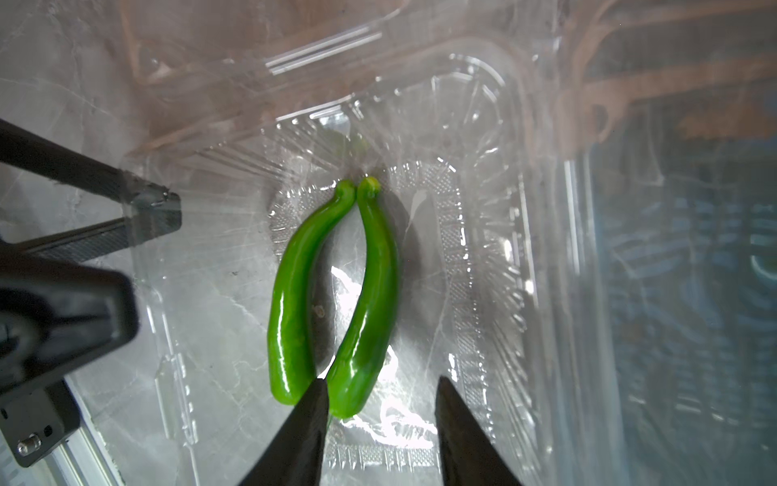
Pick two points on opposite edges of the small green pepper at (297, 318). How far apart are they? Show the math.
Actual size: about 8.9 cm
Edges: (279, 401), (322, 206)
Apparent size = sqrt((322 - 279)^2 + (401 - 206)^2) = 200 px
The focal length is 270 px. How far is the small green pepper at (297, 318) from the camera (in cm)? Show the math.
Distance = focal length * actual size / apparent size = 270 * 8.9 / 200 = 12.0 cm
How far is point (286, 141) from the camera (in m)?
0.14
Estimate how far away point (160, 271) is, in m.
0.17
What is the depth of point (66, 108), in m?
0.18
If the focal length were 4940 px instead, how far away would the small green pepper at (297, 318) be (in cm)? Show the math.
Distance = focal length * actual size / apparent size = 4940 * 8.9 / 200 = 219.8 cm
